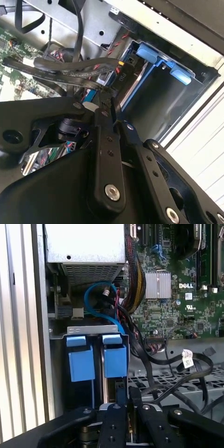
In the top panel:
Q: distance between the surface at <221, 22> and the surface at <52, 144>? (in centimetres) 12.7 cm
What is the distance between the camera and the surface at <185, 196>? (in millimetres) 95 mm
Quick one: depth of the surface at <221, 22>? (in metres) 0.120 m
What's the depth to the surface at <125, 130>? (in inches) 4.7 in
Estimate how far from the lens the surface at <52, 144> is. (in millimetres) 101 mm
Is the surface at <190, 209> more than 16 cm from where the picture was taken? no
